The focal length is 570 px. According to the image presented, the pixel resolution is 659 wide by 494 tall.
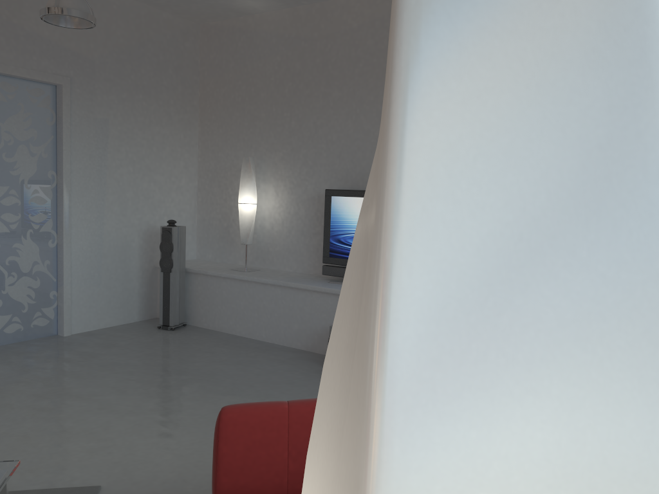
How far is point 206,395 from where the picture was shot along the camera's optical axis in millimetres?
4211

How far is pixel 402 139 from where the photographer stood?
29 centimetres

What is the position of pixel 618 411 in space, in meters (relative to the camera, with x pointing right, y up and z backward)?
(0.15, -0.08, -0.29)

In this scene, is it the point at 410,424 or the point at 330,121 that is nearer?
the point at 410,424

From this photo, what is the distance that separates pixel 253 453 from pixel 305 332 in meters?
3.40

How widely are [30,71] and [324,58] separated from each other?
9.17ft

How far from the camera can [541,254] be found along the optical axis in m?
0.29

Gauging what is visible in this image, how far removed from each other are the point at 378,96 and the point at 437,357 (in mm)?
5567

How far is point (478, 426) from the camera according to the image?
0.92ft

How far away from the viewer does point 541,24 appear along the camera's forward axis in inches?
11.4

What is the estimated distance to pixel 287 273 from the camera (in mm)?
6145

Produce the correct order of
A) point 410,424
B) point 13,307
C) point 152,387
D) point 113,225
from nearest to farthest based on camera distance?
point 410,424 → point 152,387 → point 13,307 → point 113,225

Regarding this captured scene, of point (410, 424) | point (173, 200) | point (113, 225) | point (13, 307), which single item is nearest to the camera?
point (410, 424)

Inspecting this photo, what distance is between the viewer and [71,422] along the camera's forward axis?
3.65 metres

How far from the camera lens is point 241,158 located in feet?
21.8

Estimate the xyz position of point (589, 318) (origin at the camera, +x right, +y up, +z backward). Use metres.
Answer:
(0.13, -0.04, -0.29)

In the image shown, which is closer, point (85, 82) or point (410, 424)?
point (410, 424)

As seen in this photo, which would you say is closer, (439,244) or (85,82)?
(439,244)

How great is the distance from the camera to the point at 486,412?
0.92ft

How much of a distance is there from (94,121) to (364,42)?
2848 millimetres

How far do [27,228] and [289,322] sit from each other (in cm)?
265

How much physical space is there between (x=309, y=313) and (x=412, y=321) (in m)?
5.24

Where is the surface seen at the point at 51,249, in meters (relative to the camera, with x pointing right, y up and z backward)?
(-2.75, -0.03, -5.64)
